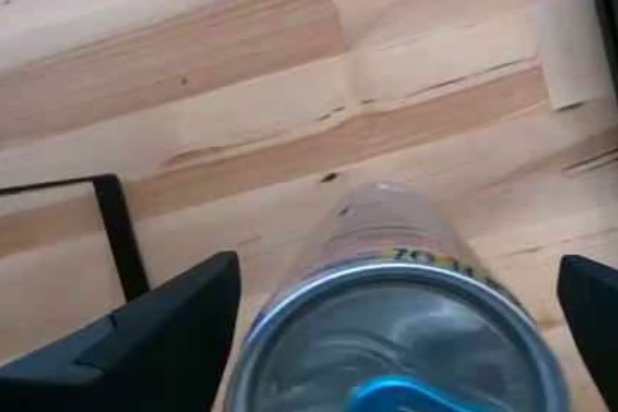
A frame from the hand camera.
Prompt: Estimate depth: the silver beverage can. Answer in inches. Round it.
Response: 3

